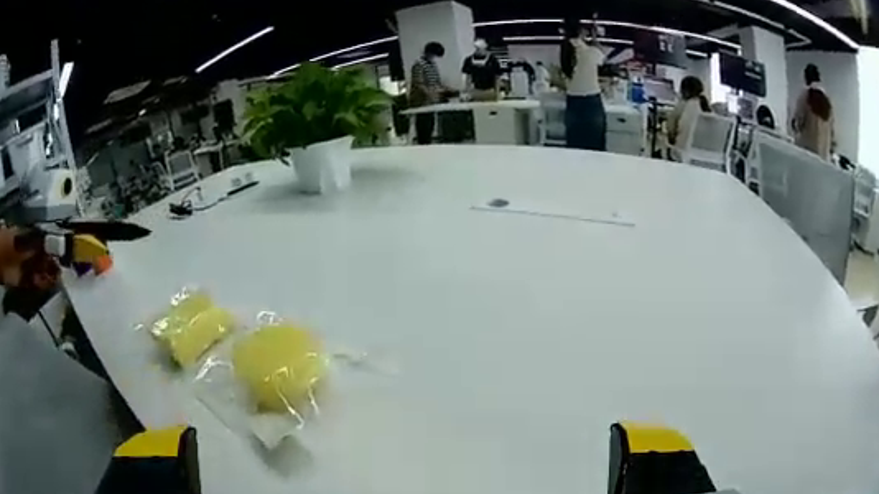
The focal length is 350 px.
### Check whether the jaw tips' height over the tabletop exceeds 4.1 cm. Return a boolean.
True.

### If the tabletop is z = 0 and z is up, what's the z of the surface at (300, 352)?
Approximately 3 cm.

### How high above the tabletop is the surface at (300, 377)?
Approximately 2 cm.

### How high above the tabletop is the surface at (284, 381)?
Approximately 2 cm.

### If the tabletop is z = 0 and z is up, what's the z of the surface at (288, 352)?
Approximately 4 cm.

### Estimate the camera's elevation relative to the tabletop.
Approximately 22 cm.

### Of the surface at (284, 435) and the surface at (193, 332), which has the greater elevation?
The surface at (193, 332).

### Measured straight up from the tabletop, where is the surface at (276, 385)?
Approximately 2 cm.

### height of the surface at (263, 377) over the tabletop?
Approximately 3 cm.

